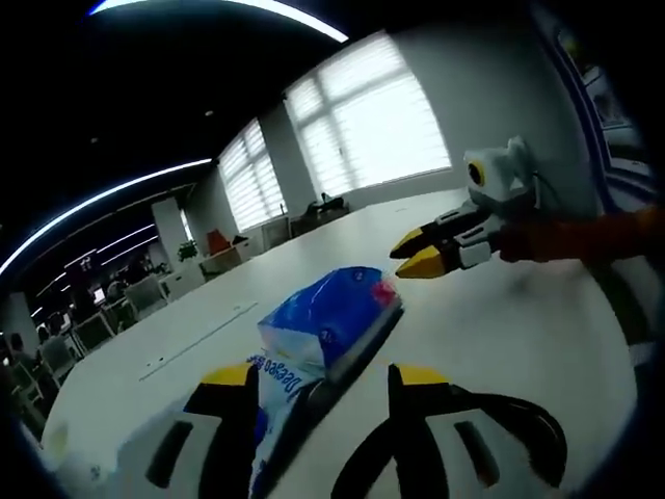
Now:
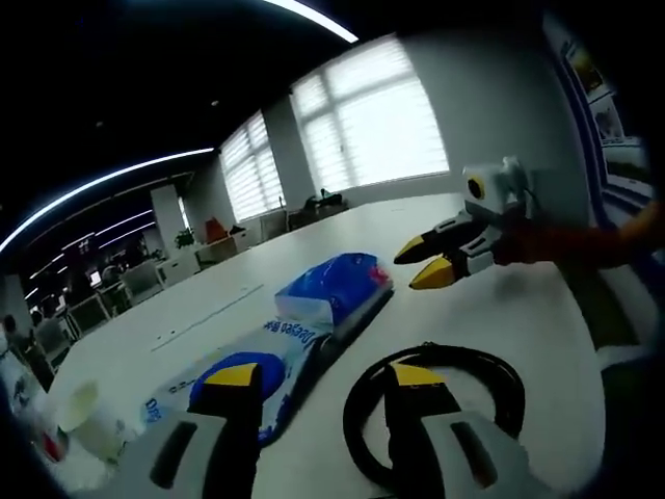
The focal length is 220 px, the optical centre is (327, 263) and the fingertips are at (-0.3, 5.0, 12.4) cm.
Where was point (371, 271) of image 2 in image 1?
[375, 289]
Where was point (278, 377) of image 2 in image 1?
[261, 429]
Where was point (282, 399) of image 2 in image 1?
[259, 464]
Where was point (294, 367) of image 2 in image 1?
[276, 421]
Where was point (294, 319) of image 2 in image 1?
[281, 355]
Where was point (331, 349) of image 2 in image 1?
[325, 395]
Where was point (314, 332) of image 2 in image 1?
[300, 378]
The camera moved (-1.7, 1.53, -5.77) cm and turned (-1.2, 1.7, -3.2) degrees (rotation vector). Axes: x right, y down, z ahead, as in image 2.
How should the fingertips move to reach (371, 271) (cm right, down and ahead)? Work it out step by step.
Same point in image 1: (375, 289)
Lens distortion: small
With the camera's turn undone = (375, 289) rotated by (1.2, -1.7, 3.2) degrees = (367, 287)
Shift in y = 287 - 271 = 16 px
Pixels from centre = 287 - 263 = 24 px
Depth = (focal length · move down - pixels from centre · move ahead) / shift = (220 · 1.53 - 24 · (-5.77)) / 16 = (336.6 - (-138.48)) / 16 = 475.08 / 16 = 29.7 cm
Right of the camera = (x - centre x) · depth / focal length = (371 - 327) · 29.7 / 220 = 5.9 cm
Down from the camera = (y - centre y) · depth / focal length = (271 - 263) · 29.7 / 220 = 1.1 cm
From the fingertips = (right, down, depth) - fingertips = (5.9, 1.1, 29.7) - (-0.3, 5.0, 12.4) = (6.2, -3.9, 17.3) cm
Would the fingertips close on that exact spot? no
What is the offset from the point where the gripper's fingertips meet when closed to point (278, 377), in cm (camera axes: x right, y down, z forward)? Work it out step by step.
Same point in image 1: (261, 429)
Lens distortion: too large to triangulate
Depth by eye ≈ 18.0 cm
Right of the camera ≈ -4.5 cm
Down from the camera ≈ 10.5 cm
From the fingertips = (right, down, depth) - fingertips = (-4.5, 10.5, 18.0) - (-0.3, 5.0, 12.4) = (-4.2, 5.5, 5.6) cm
Would the fingertips close on that exact spot? no
